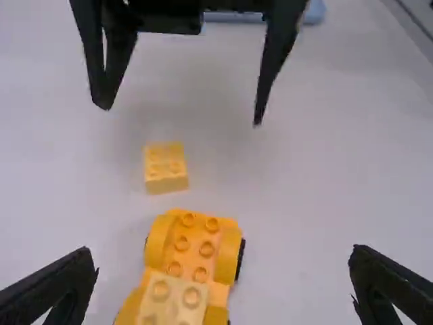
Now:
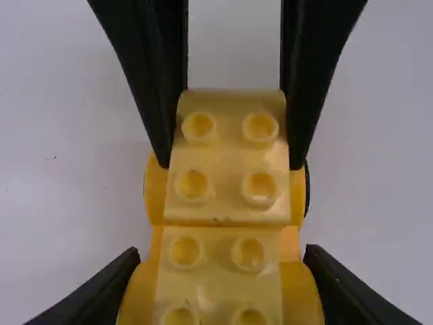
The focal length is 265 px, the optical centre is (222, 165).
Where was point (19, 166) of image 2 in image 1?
[80, 219]
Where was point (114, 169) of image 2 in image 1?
[143, 226]
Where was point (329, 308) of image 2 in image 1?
on the gripper
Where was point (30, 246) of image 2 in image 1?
hidden
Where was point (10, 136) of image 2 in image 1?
[74, 197]
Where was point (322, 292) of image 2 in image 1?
on the gripper
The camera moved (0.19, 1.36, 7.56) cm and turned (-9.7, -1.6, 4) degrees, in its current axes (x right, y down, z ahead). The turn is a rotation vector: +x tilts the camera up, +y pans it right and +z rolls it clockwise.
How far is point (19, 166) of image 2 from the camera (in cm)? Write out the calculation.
Same point in image 1: (80, 219)
Lens distortion: small
Corrected for the turn = (80, 219) rotated by (9.7, 1.6, -4) degrees = (95, 182)
Parallax in x = 95 - 19 = 76 px
Pixels from centre = 95 - 222 = -127 px
Depth = (focal length * move right - pixels from centre * move ahead) / parallax = (265 * 0.19 - (-127) * 7.56) / 76 = (50.35 - (-960.12)) / 76 = 1010.47 / 76 = 13.3 cm
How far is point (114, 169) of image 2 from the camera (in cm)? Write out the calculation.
Same point in image 1: (143, 226)
Lens distortion: small
Corrected for the turn = (143, 226) rotated by (9.7, 1.6, -4) degrees = (156, 185)
Parallax in x = 156 - 114 = 42 px
Pixels from centre = 156 - 222 = -66 px
Depth = (focal length * move right - pixels from centre * move ahead) / parallax = (265 * 0.19 - (-66) * 7.56) / 42 = (50.35 - (-498.96)) / 42 = 549.31 / 42 = 13.1 cm
